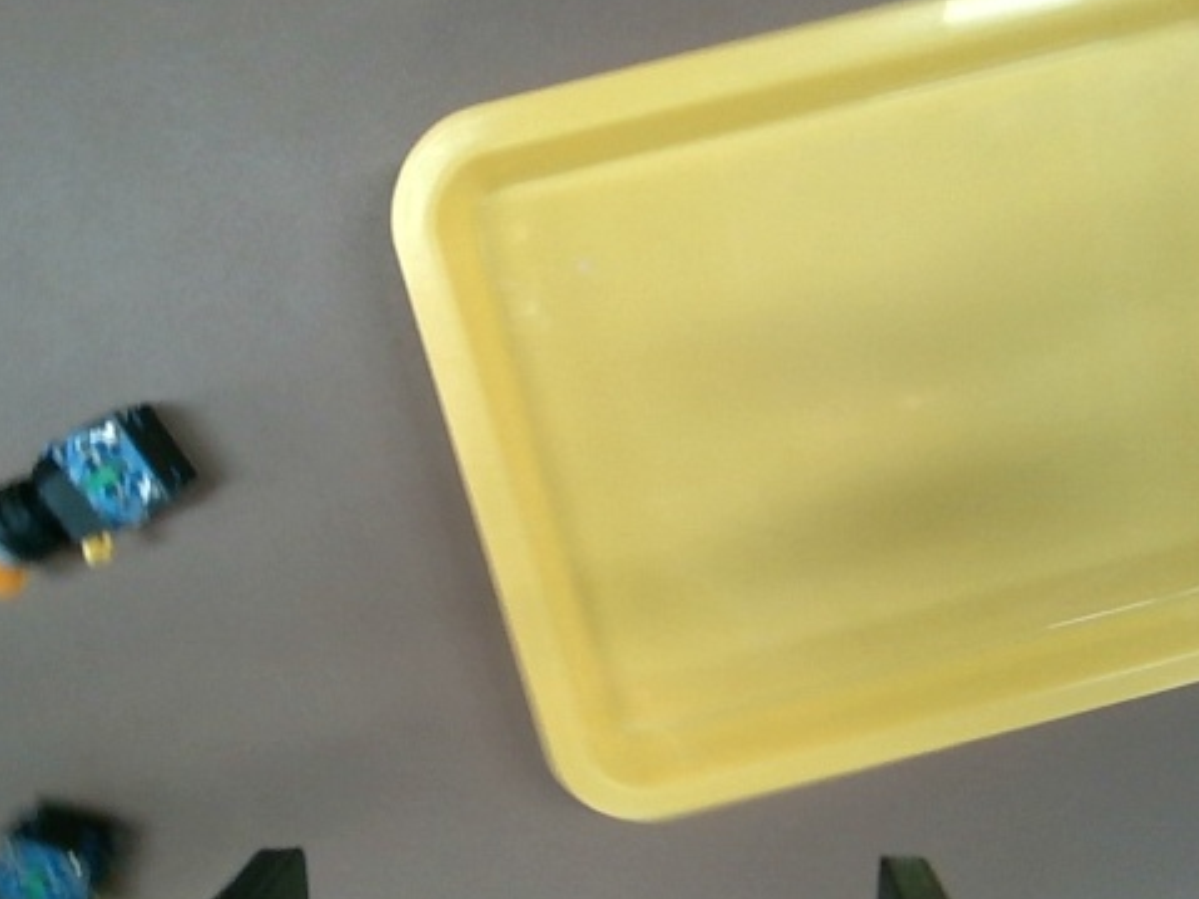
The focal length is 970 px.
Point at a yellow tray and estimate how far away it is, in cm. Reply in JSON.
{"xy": [907, 359], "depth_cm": 36.5}
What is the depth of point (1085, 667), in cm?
38.2
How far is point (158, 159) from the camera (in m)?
0.33
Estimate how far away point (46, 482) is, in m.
0.32
